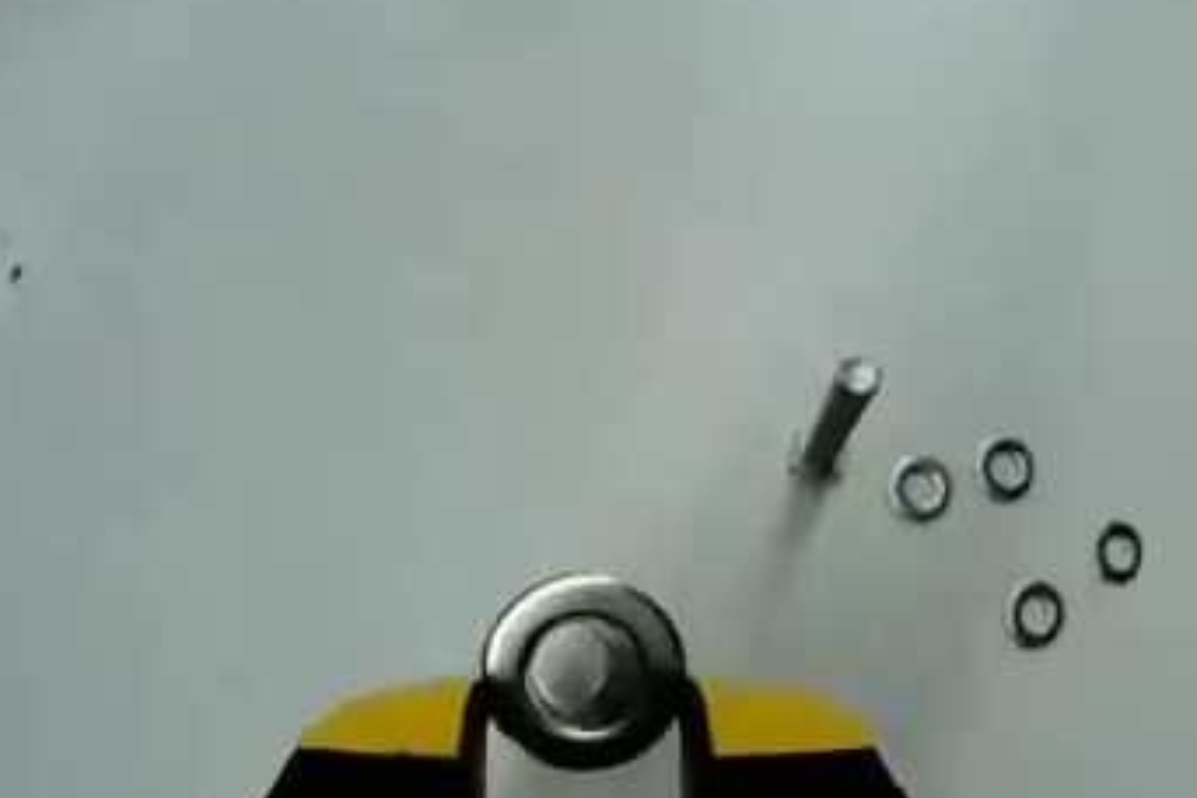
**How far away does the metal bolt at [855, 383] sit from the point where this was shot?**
15.0 centimeters.

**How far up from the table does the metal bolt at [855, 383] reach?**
6.0 centimeters.

